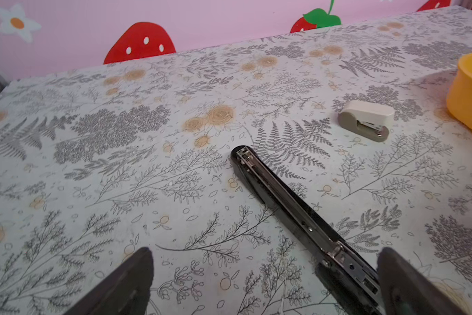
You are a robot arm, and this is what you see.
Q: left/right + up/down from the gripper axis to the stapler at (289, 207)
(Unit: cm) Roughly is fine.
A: In the end effector's frame, pointing the fingers straight at the stapler at (289, 207) calls for a shift of 2cm to the right and 7cm down.
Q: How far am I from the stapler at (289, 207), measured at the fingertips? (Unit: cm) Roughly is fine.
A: Distance from the claw tips to the stapler at (289, 207) is estimated at 12cm.
